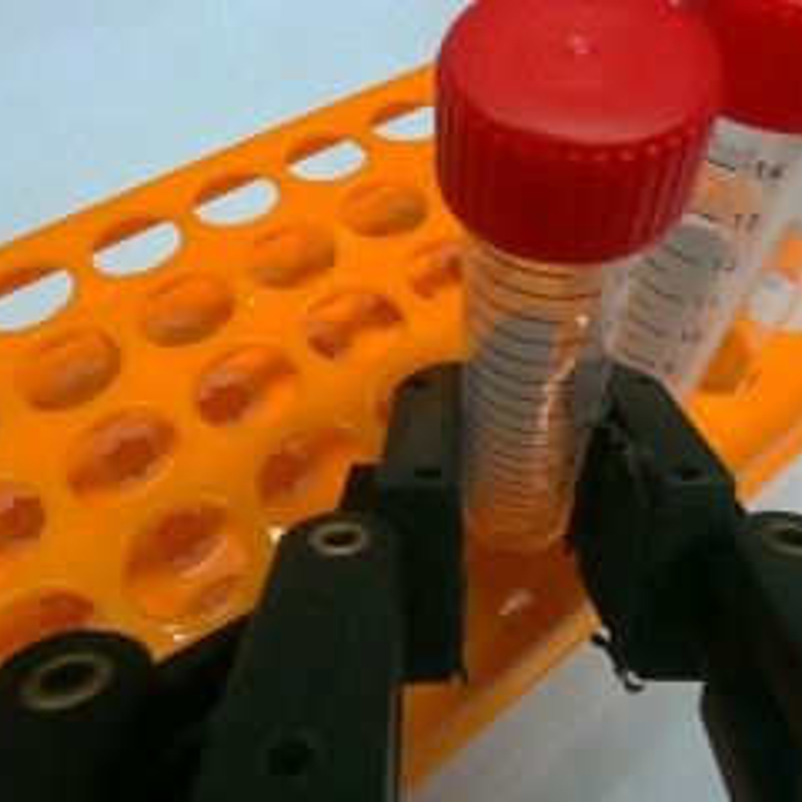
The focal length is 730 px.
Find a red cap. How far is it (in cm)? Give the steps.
Position in the image: (576, 81)
Edge pixels: (439, 131), (706, 131)
Size in the image = 706 - 439 = 267 px
Actual size ~ 1.7 cm
Distance from the camera = focal length * actual size / size in the image = 730 * 1.7 / 267 = 4.6 cm
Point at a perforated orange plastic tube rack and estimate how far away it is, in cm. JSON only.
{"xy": [48, 466], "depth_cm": 11.5}
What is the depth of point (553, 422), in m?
0.07
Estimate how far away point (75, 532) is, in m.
0.11
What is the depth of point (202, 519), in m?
0.11
